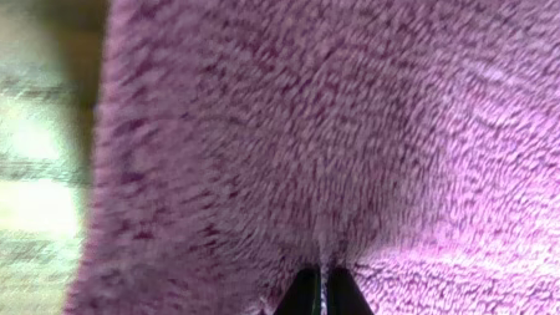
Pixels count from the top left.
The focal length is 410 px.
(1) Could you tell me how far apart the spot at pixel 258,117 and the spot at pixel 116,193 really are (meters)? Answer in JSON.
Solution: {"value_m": 0.029}
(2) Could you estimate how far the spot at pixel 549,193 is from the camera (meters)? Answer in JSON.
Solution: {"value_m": 0.089}
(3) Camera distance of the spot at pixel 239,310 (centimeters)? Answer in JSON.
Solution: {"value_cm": 9.5}
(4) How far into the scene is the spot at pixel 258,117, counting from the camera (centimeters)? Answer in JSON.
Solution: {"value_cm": 7.5}
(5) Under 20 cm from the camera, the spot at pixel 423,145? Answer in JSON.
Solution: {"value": true}
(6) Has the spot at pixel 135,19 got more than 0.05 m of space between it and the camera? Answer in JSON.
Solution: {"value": true}
